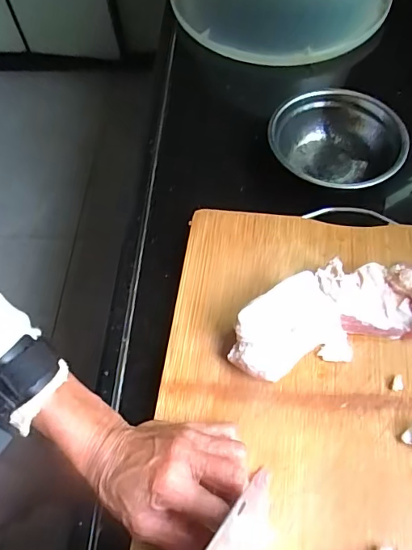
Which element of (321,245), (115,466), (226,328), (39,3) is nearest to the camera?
(115,466)

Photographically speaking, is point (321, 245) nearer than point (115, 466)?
No

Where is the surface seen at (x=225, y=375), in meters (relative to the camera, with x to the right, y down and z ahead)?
(0.018, 0.087, 0.394)

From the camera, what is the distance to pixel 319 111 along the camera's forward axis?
0.556m

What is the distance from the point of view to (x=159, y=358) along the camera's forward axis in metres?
0.426

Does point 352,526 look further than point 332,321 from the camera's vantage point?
No

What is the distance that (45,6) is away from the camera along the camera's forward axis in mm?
1664

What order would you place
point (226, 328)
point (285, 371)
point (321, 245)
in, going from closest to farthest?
point (285, 371) < point (226, 328) < point (321, 245)

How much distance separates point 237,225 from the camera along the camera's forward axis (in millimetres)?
482

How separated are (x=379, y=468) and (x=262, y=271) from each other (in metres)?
0.201

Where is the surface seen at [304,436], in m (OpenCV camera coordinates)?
(0.080, 0.132, 0.364)

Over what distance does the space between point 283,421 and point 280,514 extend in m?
0.070

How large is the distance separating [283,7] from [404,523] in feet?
2.079

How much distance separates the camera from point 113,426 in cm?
35.1

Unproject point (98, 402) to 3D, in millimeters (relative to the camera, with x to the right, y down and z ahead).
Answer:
(-84, 101, 364)

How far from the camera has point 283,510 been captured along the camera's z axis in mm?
341

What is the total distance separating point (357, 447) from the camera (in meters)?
0.357

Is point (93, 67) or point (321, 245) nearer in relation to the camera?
point (321, 245)

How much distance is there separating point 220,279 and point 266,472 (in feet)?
0.589

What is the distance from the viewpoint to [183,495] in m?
0.297

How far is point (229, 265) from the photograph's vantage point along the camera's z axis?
45.5cm

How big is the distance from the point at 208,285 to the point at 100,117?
1.439m

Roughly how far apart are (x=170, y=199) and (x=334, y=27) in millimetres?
345
